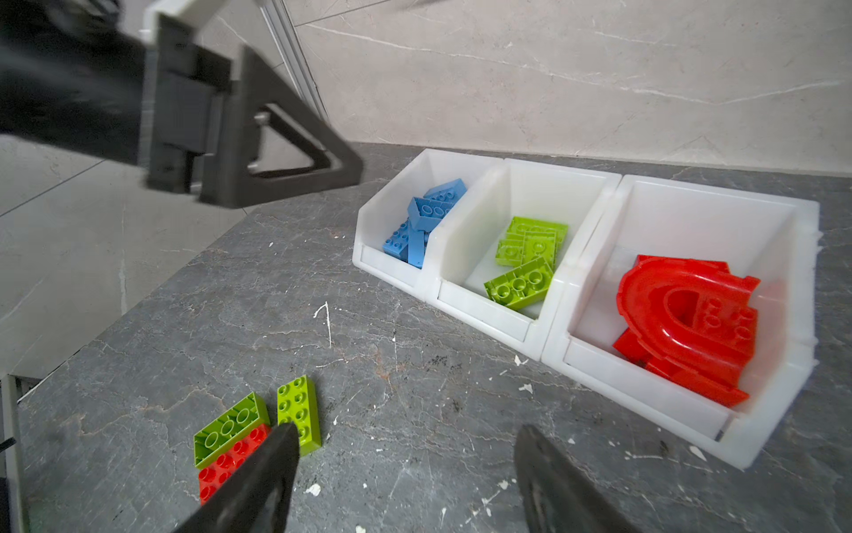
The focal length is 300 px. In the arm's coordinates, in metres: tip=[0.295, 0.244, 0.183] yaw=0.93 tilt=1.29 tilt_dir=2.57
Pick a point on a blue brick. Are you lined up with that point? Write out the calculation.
Blue brick: at (427, 212)
Spot straight below the gripper: (463, 527)
Gap right in the image ~ 0.004 m
Gap up in the image ~ 0.264 m
Image right, in the arm's axes = (cos(yaw), sin(yaw)) = (cos(0.93), sin(0.93)) = (0.598, 0.802)
Image up, in the arm's axes = (-sin(yaw), cos(yaw)) = (-0.802, 0.598)
Move = gap right * image right + gap up * image up = 0.004 * (0.598, 0.802) + 0.264 * (-0.802, 0.598) = (-0.209, 0.161) m
New position = tip + move = (0.295, 0.244) + (-0.209, 0.161) = (0.086, 0.405) m
Length of the move = sqrt((-0.209)**2 + 0.161**2) = 0.264 m
Lined up (within 0.02 m)? 0.264 >= 0.02, so no
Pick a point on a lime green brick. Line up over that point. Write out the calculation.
Lime green brick: at (516, 289)
Spot straight below the gripper: (463, 527)
Gap right in the image ~ 0.080 m
Gap up in the image ~ 0.162 m
Image right, in the arm's axes = (cos(yaw), sin(yaw)) = (cos(0.93), sin(0.93)) = (0.598, 0.802)
Image up, in the arm's axes = (-sin(yaw), cos(yaw)) = (-0.802, 0.598)
Move = gap right * image right + gap up * image up = 0.080 * (0.598, 0.802) + 0.162 * (-0.802, 0.598) = (-0.082, 0.161) m
New position = tip + move = (0.295, 0.244) + (-0.082, 0.161) = (0.213, 0.405) m
Length of the move = sqrt((-0.082)**2 + 0.161**2) = 0.181 m
Lined up to begin with (within 0.02 m)? 0.181 >= 0.02, so no
